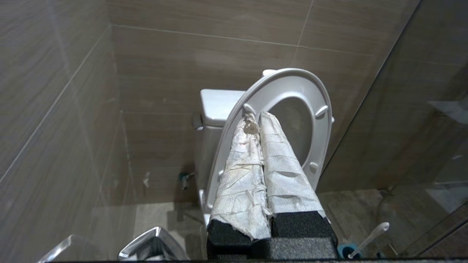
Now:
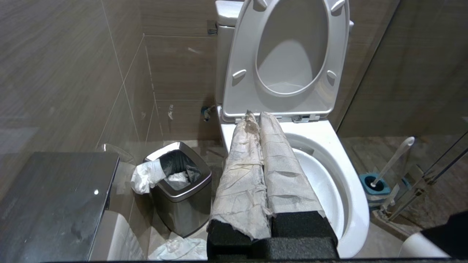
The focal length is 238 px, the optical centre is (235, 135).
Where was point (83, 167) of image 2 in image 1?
out of view
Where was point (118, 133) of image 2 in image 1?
[95, 251]
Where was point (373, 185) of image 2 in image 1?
[350, 256]
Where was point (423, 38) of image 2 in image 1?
[387, 114]
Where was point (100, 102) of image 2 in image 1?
[78, 239]
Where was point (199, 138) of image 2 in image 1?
[175, 201]
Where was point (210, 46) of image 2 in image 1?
[191, 121]
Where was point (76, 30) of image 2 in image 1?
[57, 187]
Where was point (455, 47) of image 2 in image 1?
[413, 121]
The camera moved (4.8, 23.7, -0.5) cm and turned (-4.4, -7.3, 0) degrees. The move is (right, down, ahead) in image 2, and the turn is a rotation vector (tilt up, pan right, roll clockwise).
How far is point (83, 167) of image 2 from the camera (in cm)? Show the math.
In image 1: out of view, so can't triangulate
Depth ≈ 29.0 cm
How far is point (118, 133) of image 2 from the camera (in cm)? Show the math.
In image 1: (95, 251)
Lens distortion: small
Without the rotation = (95, 251) rotated by (4.4, 7.3, 0) degrees = (137, 223)
Parallax in y = 223 - 133 = 90 px
Pixels from centre = 223 - 135 = 88 px
Depth = (focal length × move down - pixels from centre × move ahead) / parallax = (238 × 23.7 - 88 × (-0.5)) / 90 = (5640.6 - (-44)) / 90 = 5684.6 / 90 = 63.2 cm
